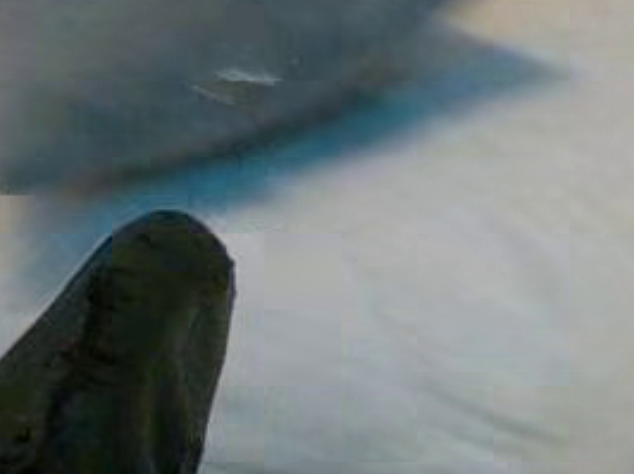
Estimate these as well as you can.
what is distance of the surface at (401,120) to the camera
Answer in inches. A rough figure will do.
Approximately 20 inches.
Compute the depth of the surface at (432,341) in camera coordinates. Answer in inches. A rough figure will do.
Approximately 16 inches.
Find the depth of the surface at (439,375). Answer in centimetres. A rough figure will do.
Approximately 40 centimetres.
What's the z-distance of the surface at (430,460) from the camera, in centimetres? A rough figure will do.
Approximately 39 centimetres.
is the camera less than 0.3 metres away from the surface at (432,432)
Nope.
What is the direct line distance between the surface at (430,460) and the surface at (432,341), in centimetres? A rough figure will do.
Approximately 5 centimetres.
